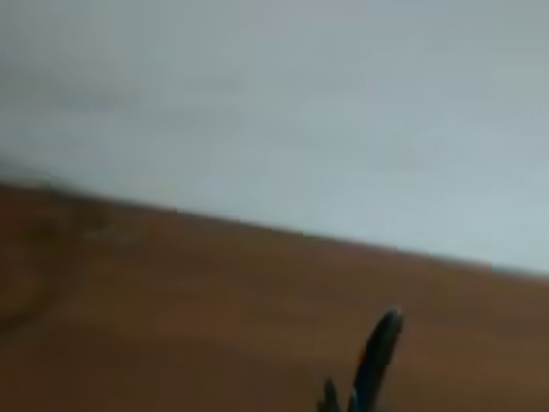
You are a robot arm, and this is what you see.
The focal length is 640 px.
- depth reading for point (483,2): 48.0 cm
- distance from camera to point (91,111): 63.2 cm
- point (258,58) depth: 55.5 cm
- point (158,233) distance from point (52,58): 19.8 cm
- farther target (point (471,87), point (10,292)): point (10,292)
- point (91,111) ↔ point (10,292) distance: 18.3 cm
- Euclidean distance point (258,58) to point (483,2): 19.2 cm
